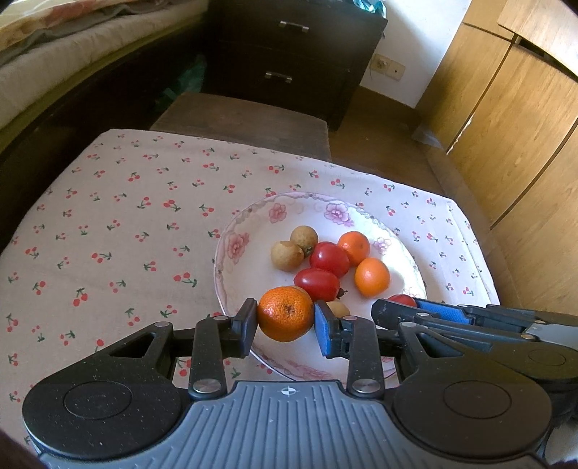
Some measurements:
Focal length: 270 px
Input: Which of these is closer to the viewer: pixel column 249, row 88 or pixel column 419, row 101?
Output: Pixel column 249, row 88.
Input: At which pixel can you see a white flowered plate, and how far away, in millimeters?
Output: column 231, row 260, 206 mm
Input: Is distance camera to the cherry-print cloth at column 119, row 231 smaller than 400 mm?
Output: Yes.
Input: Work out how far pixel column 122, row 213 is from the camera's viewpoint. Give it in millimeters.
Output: About 229 mm.
